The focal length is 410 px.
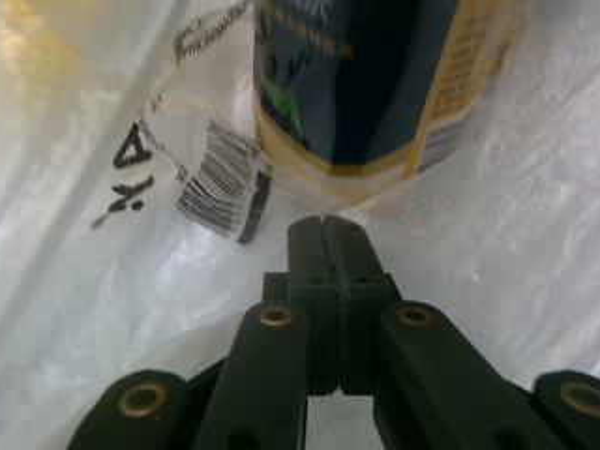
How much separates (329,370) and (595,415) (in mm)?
41

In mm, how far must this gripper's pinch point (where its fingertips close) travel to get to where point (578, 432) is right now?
71

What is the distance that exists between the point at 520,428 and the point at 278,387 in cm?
3.0

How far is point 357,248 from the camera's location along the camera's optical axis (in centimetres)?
9.0

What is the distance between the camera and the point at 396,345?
0.211 feet

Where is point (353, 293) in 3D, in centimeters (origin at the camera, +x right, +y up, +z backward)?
(1.0, -1.3, -7.6)

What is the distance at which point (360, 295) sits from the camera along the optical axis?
77 mm

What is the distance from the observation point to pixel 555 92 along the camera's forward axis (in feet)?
0.44

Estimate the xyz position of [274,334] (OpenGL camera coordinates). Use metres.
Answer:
(-0.004, -0.018, -0.065)

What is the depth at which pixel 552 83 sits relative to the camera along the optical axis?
13.5cm

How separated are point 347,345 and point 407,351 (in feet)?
0.06

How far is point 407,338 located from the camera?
0.07 meters

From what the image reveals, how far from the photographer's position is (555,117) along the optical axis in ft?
0.42

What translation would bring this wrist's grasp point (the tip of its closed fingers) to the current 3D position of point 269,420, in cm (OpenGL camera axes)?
(-0.9, -1.8, 6.2)

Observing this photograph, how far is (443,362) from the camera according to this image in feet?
0.20

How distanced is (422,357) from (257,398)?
0.03 m

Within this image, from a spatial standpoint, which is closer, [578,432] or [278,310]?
[578,432]

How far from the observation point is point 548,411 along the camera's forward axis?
0.05 m

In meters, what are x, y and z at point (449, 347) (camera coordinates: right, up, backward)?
(0.023, -0.019, -0.063)
